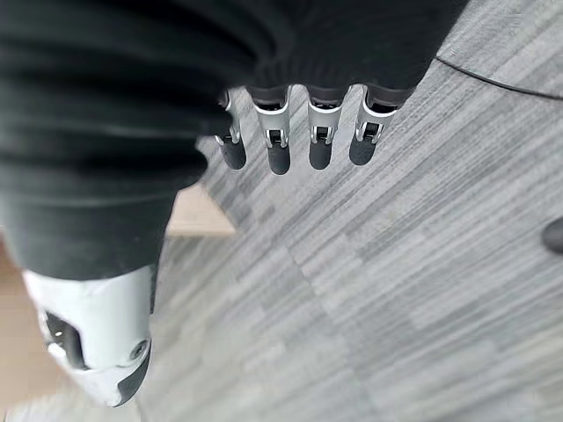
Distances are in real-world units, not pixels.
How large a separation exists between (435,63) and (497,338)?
50.5cm

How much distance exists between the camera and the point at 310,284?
2.180ft

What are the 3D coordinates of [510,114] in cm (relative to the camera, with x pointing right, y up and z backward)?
(40.0, 18.1, -45.1)

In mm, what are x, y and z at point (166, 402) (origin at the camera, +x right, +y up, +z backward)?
(-356, -625, -974)

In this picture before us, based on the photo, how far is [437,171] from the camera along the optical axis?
509mm

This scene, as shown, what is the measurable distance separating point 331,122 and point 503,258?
0.501 metres

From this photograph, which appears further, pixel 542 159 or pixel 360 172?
pixel 360 172

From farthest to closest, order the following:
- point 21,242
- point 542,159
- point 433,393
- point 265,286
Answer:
point 265,286, point 433,393, point 542,159, point 21,242

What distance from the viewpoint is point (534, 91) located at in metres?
0.427

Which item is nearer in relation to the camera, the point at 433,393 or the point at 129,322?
the point at 129,322

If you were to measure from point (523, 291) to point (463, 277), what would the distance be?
8.6 centimetres

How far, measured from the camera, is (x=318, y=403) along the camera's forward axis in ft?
2.152

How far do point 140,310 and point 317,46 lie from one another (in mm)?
79

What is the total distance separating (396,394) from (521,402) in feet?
0.668

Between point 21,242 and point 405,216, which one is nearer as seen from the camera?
point 21,242

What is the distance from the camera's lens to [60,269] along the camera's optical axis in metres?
0.053

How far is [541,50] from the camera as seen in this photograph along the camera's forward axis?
16.53 inches

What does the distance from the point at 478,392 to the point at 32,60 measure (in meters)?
0.689

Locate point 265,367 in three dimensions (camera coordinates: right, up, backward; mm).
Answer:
(-7, -380, -739)

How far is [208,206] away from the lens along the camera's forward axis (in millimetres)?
785

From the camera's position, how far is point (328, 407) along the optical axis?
25.26 inches

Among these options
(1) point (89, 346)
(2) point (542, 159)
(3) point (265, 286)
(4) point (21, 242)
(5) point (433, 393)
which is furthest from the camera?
(3) point (265, 286)

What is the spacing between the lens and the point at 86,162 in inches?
1.77
